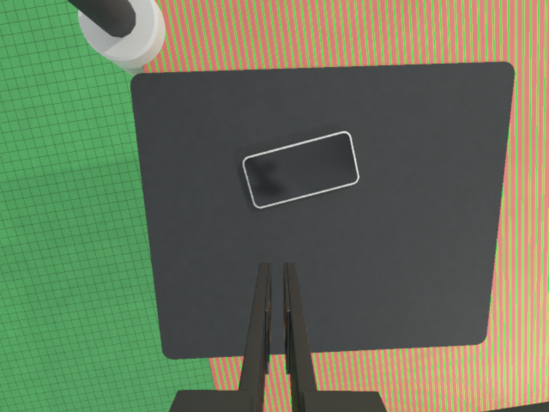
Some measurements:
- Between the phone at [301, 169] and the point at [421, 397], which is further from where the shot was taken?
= point at [421, 397]
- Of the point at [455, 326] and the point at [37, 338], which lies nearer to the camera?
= point at [455, 326]
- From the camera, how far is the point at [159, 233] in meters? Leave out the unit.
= 0.334
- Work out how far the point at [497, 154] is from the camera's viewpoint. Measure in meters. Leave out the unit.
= 0.327
